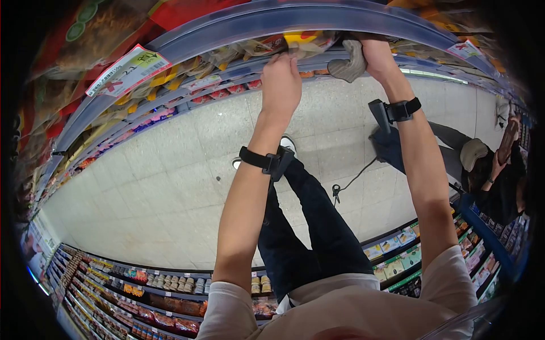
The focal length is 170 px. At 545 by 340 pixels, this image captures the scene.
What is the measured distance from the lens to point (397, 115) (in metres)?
0.25

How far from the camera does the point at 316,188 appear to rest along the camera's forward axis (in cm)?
78.1

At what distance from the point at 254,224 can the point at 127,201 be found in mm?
1772

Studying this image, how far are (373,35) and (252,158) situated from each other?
1.002 feet

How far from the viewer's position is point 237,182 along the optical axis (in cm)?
29.3

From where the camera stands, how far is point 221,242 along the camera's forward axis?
0.896 ft

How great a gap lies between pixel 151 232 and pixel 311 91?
204.1 centimetres

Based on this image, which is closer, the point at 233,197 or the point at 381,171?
the point at 233,197

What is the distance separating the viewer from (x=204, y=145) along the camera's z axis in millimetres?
1130

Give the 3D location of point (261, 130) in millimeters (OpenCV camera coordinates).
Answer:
(-26, -67, 298)

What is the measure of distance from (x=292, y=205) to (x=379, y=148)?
2.700ft

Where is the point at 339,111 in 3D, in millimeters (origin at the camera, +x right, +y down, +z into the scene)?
(440, -394, 1106)

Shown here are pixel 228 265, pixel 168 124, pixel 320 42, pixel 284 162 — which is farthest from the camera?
pixel 168 124

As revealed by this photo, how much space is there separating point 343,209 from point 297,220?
0.43 meters

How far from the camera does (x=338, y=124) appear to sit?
1.15 m

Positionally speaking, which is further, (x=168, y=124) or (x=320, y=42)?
(x=168, y=124)

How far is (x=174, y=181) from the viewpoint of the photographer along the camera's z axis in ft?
4.05

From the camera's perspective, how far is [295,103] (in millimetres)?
293

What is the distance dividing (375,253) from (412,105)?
5.840 feet

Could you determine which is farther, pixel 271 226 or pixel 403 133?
pixel 271 226

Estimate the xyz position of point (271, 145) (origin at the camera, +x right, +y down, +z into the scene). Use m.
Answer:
(-0.007, -0.040, 0.292)

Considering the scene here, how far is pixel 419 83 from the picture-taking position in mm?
929

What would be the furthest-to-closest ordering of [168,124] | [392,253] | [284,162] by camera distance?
[392,253] → [168,124] → [284,162]
